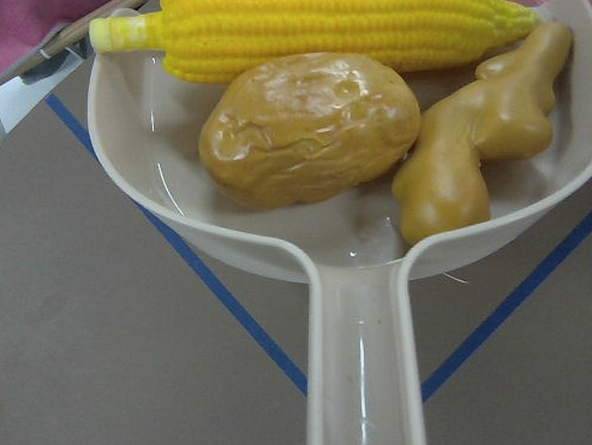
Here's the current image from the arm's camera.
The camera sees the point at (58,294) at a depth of 47 cm.
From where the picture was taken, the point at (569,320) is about 40 cm away.
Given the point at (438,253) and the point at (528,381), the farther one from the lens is the point at (528,381).
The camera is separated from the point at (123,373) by 45 cm.
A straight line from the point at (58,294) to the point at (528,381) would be 37 cm long.
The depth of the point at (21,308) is 47 cm.
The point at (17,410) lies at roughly 46 cm from the camera.
